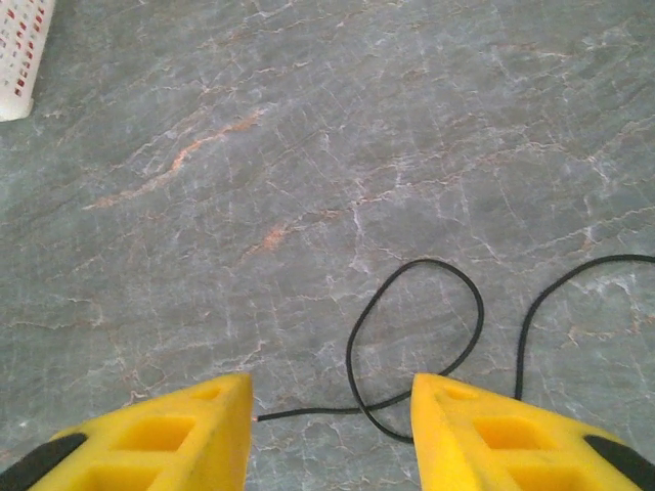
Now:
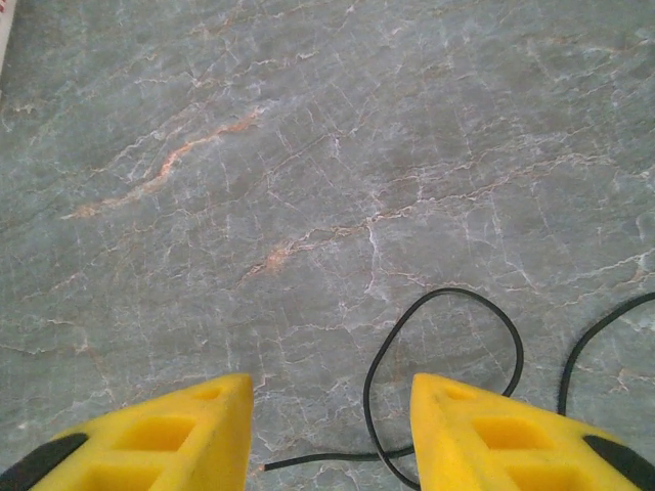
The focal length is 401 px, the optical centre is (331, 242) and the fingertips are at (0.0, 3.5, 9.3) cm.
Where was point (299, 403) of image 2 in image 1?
[289, 365]
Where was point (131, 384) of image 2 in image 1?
[141, 353]
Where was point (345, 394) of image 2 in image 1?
[331, 356]
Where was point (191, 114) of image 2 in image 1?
[200, 116]
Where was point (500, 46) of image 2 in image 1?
[469, 53]
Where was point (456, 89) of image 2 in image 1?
[431, 90]
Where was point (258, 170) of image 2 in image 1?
[258, 163]
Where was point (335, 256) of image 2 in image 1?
[324, 235]
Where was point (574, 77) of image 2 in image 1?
[532, 78]
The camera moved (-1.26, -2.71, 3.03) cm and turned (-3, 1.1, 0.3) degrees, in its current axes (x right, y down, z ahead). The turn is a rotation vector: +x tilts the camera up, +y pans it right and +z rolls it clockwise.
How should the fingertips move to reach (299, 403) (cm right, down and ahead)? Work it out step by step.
Same point in image 1: (289, 365)
Lens distortion: small
Without the rotation = (289, 365) rotated by (3, -1.1, -0.3) degrees = (282, 343)
Disparity in y = 343 − 403 = -60 px
Pixels from centre = 343 − 242 = 101 px
Depth = (focal length × move down − pixels from centre × move ahead) ÷ disparity = (401 × (-2.71) − 101 × 3.03) ÷ (-60) = (-1086.71 − 306.03) ÷ (-60) = -1392.74 ÷ (-60) = 23.2 cm
Right of the camera = (x − centre x) × depth ÷ focal length = (299 − 331) × 23.2 ÷ 401 = -1.9 cm
Down from the camera = (y − centre y) × depth ÷ focal length = (403 − 242) × 23.2 ÷ 401 = 9.3 cm
From the fingertips = (right, down, depth) − fingertips = (-1.9, 9.3, 23.2) − (0.0, 3.5, 9.3) = (-1.9, 5.8, 13.9) cm
If I closed now, would that point be between the fingertips? no
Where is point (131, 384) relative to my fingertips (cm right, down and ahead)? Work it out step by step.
Same point in image 1: (141, 353)
Lens distortion: small
Without the rotation = (141, 353) rotated by (3, -1.1, -0.3) degrees = (135, 333)
Disparity in y = 333 − 384 = -51 px
Pixels from centre = 333 − 242 = 91 px
Depth = (focal length × move down − pixels from centre × move ahead) ÷ disparity = (401 × (-2.71) − 91 × 3.03) ÷ (-51) = (-1086.71 − 275.73) ÷ (-51) = -1362.44 ÷ (-51) = 26.7 cm
Right of the camera ≈ -13.5 cm
Down from the camera ≈ 9.5 cm
From the fingertips = (right, down, depth) − fingertips = (-13.5, 9.5, 26.7) − (0.0, 3.5, 9.3) = (-13.5, 6.0, 17.4) cm
If I closed now, would that point be between the fingertips? no
